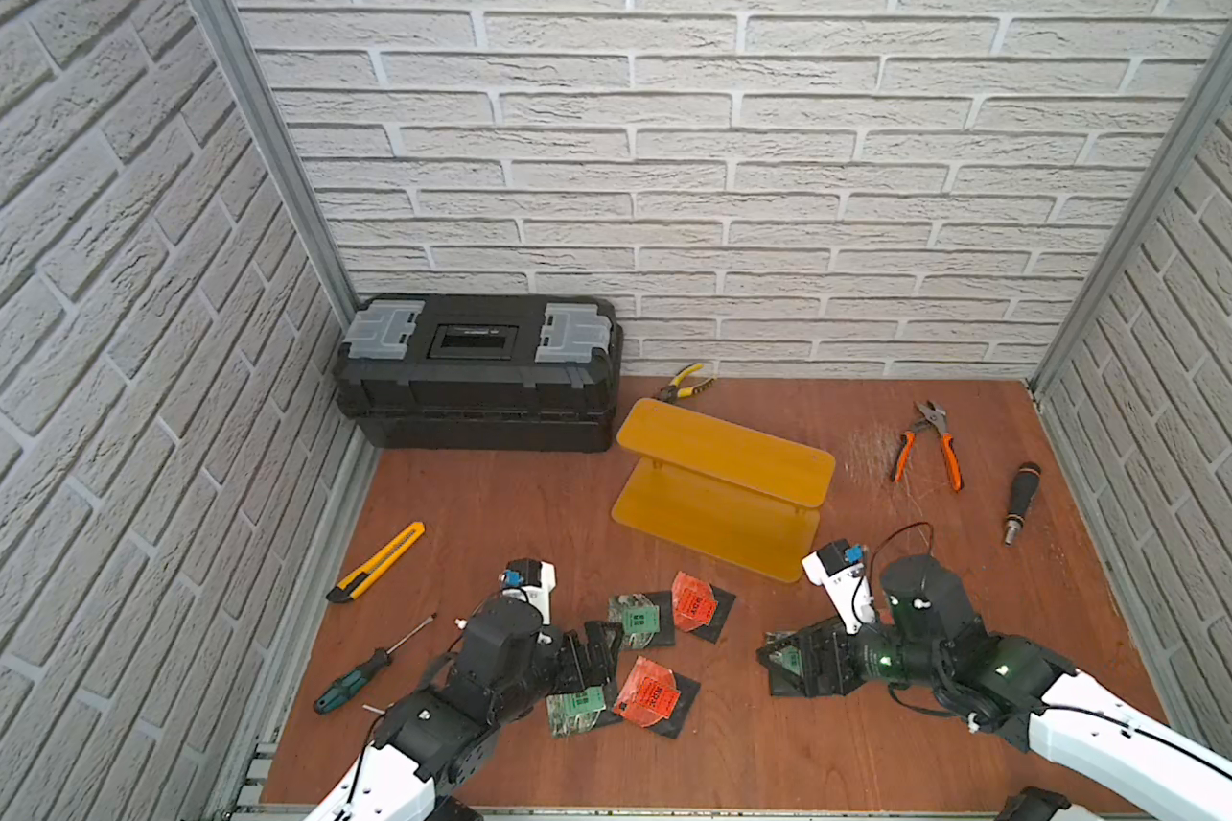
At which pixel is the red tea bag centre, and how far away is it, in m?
(694, 598), 0.963 m
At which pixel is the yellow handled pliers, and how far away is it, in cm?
(673, 390), 121.2 cm
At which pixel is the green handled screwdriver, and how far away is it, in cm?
(341, 690), 85.9 cm
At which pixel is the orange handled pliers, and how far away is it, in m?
(931, 416), 1.167 m
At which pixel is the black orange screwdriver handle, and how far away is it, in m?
(1026, 482), 1.078 m
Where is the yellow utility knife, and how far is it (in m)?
(351, 586), 0.955 m
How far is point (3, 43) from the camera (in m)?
0.55
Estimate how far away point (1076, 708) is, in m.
0.54
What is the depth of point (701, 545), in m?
1.01
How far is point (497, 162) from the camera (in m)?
0.97
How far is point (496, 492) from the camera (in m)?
1.09
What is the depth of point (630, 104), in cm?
90.0
